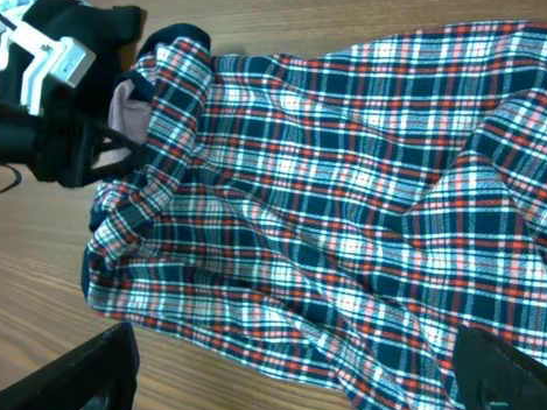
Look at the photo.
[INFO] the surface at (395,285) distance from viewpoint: 0.350 metres
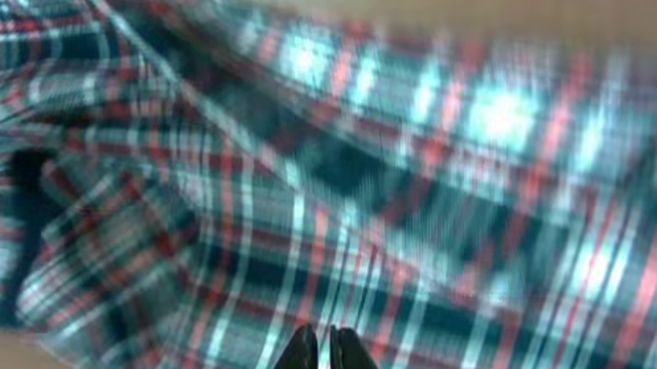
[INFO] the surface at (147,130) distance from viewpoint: 0.232 metres
